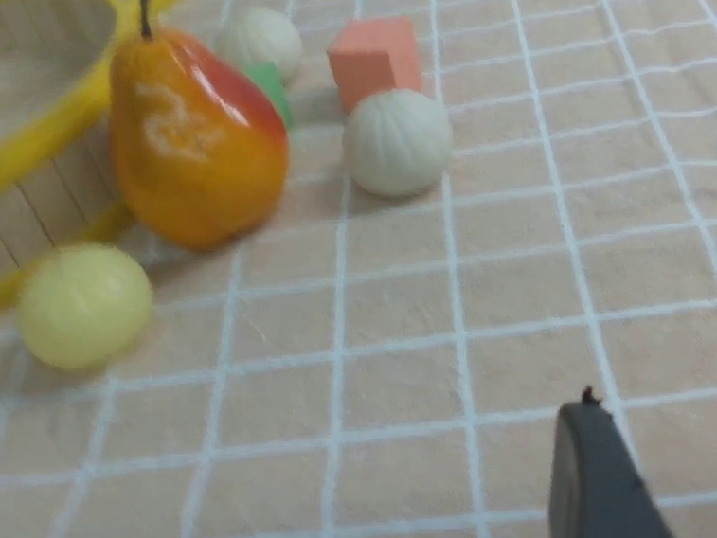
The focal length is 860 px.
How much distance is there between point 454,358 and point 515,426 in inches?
1.53

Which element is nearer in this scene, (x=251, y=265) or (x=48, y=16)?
(x=251, y=265)

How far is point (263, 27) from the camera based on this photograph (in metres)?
0.486

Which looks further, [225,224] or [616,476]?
[225,224]

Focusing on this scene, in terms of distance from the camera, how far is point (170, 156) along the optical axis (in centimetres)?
35.8

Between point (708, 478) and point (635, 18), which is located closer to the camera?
point (708, 478)

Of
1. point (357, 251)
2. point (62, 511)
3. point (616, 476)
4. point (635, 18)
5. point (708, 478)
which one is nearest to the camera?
point (616, 476)

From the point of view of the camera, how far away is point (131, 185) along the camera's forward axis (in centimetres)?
37.2

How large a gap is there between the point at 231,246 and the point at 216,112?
66 millimetres

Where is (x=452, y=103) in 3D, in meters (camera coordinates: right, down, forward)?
(0.048, -0.085, 0.444)

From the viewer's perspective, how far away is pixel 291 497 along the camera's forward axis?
0.287 metres

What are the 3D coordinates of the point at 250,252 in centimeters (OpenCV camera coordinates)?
(-4.9, -0.8, 39.2)

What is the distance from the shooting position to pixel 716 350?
0.289m

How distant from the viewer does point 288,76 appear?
1.644 feet

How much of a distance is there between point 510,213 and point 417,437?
120 millimetres

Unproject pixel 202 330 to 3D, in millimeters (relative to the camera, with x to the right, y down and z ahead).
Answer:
(-66, 26, 361)

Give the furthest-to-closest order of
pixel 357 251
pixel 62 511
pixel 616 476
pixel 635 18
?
1. pixel 635 18
2. pixel 357 251
3. pixel 62 511
4. pixel 616 476

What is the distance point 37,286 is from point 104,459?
7.8cm

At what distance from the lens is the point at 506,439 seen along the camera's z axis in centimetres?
28.3

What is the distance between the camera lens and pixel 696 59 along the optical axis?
42.2cm

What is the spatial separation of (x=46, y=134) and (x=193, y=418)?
6.00 inches

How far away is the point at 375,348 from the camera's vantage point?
0.328 m

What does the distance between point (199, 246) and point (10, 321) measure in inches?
3.78
